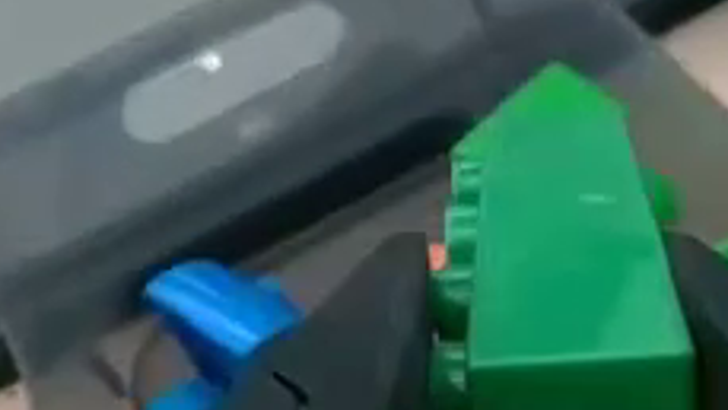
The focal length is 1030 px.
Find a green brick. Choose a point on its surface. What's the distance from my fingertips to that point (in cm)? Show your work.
Where the fingertips would meet: pixel (530, 271), depth ≈ 11.0 cm
Green brick: pixel (567, 271), depth ≈ 9.3 cm
Ahead = object depth - fingertip depth = 9.3 - 11.0 = -1.7 cm
Right of the fingertips ≈ 0.2 cm
Down from the fingertips ≈ -0.3 cm
Distance = sqrt(ahead^2 + right^2 + down^2) = sqrt((-1.7)^2 + 0.2^2 + (-0.3)^2) = 1.7 cm
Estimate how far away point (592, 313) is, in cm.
8.6
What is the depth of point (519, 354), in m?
0.08
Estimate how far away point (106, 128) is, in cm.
23.8
